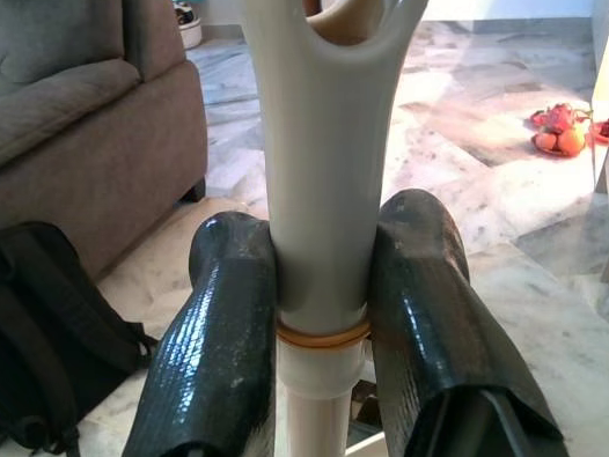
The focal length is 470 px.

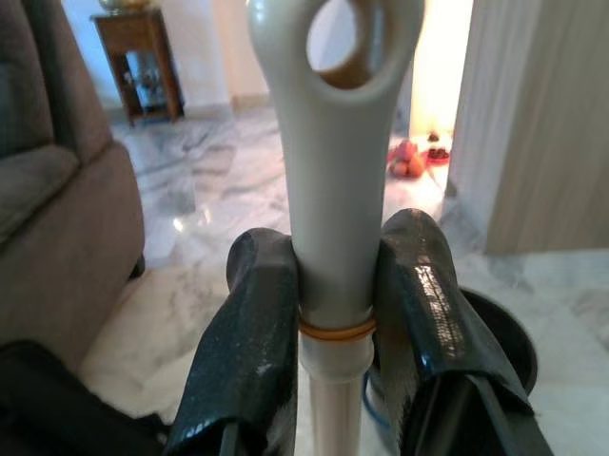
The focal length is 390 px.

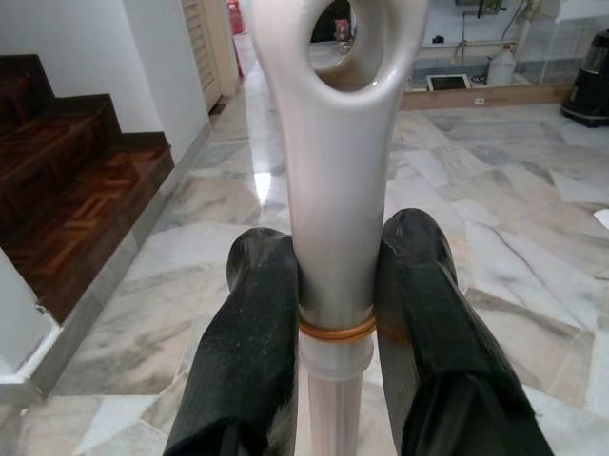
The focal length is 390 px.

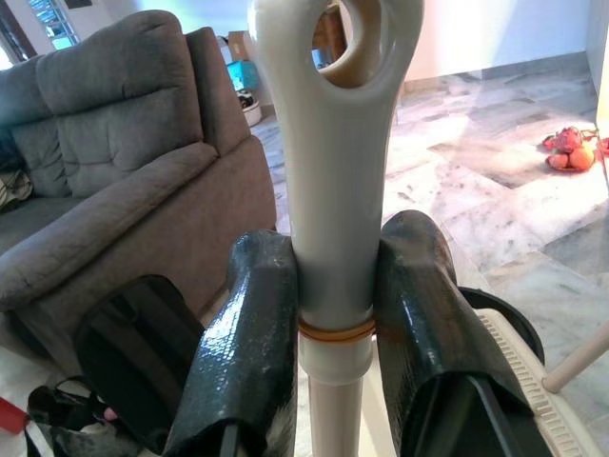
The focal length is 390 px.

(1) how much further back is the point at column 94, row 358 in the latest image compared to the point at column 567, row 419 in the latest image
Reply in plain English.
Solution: Just about 450 mm.
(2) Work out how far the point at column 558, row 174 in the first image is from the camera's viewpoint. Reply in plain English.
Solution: I'd estimate 1428 mm.
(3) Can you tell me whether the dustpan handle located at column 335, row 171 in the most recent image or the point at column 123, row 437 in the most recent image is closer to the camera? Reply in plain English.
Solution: Going with the dustpan handle located at column 335, row 171 in the most recent image.
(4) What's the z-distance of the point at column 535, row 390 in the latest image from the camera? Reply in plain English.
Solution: The depth is 442 mm.
